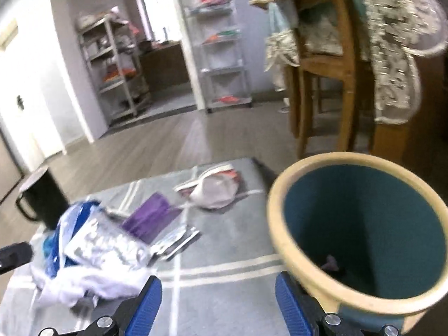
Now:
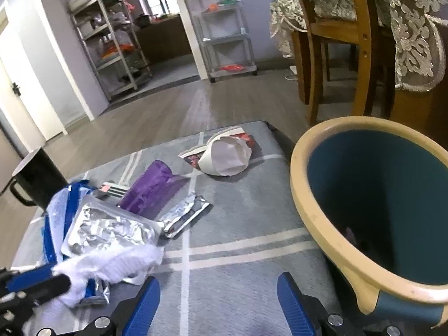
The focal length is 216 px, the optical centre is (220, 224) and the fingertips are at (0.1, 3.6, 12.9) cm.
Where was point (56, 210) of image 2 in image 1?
[67, 222]
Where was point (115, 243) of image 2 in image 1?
[117, 261]
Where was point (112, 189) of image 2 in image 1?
[115, 214]
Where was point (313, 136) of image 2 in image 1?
[292, 172]
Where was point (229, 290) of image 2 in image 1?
[213, 304]
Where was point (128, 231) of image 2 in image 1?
[127, 250]
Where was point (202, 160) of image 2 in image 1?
[194, 194]
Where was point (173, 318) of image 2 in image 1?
[164, 327]
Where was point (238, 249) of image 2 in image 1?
[221, 271]
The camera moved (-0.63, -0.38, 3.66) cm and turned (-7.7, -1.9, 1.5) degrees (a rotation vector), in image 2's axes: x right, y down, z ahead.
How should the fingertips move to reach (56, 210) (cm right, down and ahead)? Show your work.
Same point in image 1: (67, 222)
Lens distortion: too large to triangulate
Depth by eye ≈ 20.1 cm
Right of the camera ≈ -19.3 cm
Down from the camera ≈ -1.7 cm
Offset = (right, down, depth) − fingertips = (-19.3, -1.7, 20.1) − (0.1, 3.6, 12.9) = (-19.4, -5.3, 7.2) cm
Between the fingers? no
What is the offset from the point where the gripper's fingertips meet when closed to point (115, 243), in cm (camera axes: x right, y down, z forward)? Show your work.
Same point in image 1: (117, 261)
Lens distortion: too large to triangulate
Depth by eye ≈ 18.2 cm
Right of the camera ≈ -9.6 cm
Down from the camera ≈ 1.7 cm
Offset = (right, down, depth) − fingertips = (-9.6, 1.7, 18.2) − (0.1, 3.6, 12.9) = (-9.7, -1.9, 5.3) cm
Between the fingers? no
